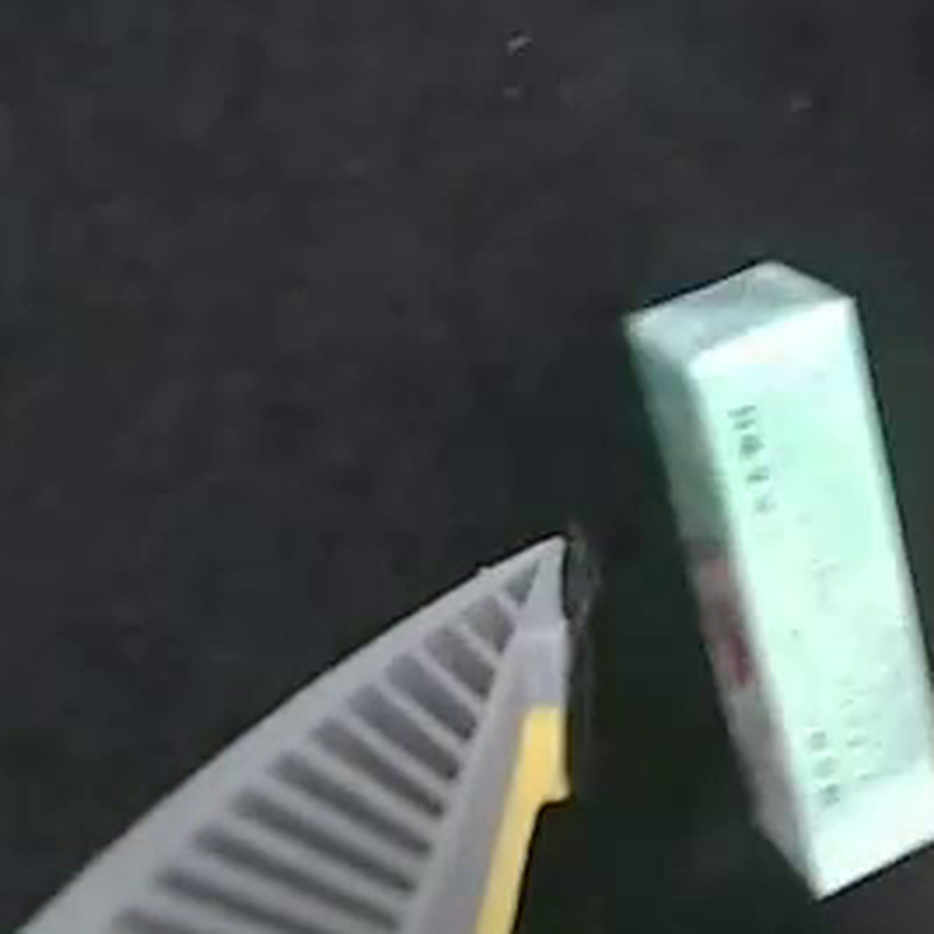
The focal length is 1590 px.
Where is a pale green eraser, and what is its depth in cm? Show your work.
Location: (795, 571)
Edge pixels: (729, 276), (882, 869)
Apparent size = sqrt((882 - 729)^2 + (869 - 276)^2) = 612 px
Physical size ≈ 6.4 cm
Depth = focal length * physical size / apparent size = 1590 * 6.4 / 612 = 16.6 cm
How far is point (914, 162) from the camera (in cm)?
17.3
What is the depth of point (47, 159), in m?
0.137
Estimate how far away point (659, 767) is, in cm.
17.7
